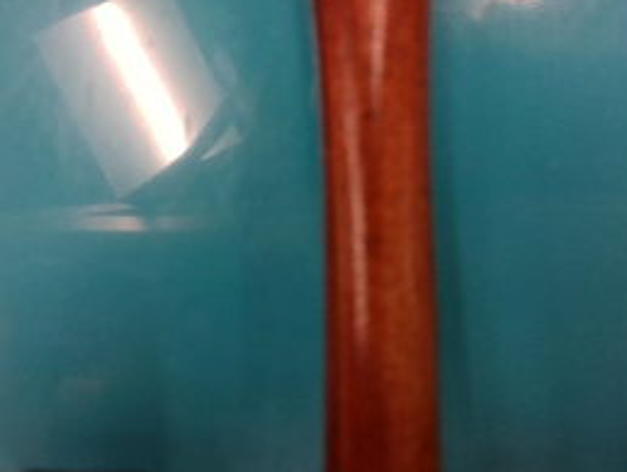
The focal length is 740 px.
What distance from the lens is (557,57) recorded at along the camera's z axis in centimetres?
9.5

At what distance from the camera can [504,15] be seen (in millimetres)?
95

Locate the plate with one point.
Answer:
[69,298]

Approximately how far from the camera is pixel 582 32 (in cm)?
9.5

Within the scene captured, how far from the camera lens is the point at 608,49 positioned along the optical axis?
9.5cm

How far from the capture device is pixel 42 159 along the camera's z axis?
0.326 feet

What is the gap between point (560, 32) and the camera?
9.5 cm

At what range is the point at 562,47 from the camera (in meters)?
0.095

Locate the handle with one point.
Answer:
[377, 225]
